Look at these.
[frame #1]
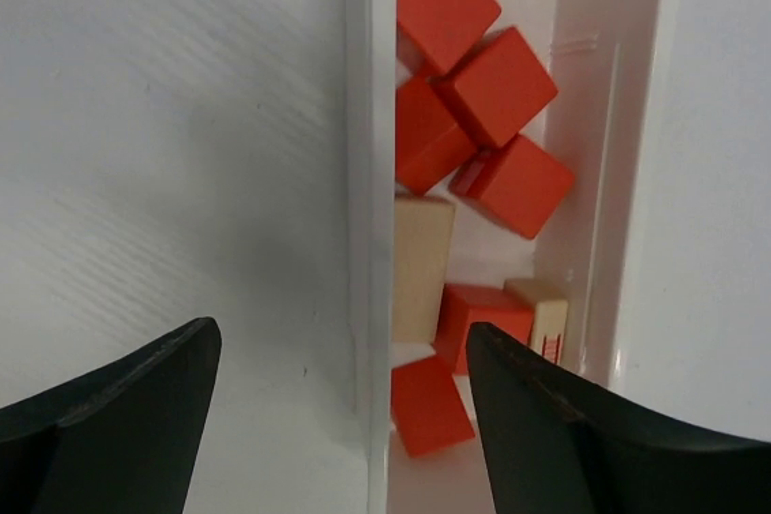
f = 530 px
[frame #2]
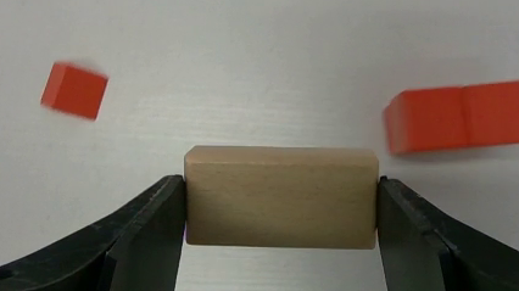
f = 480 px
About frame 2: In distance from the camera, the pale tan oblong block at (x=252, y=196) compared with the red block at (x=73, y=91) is closer.
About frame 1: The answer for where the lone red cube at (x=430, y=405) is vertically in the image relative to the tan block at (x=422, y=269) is down.
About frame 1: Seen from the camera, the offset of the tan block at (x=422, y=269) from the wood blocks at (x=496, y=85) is 24 mm left, 67 mm down and 25 mm forward.
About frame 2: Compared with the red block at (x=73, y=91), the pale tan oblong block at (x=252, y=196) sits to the right in the photo.
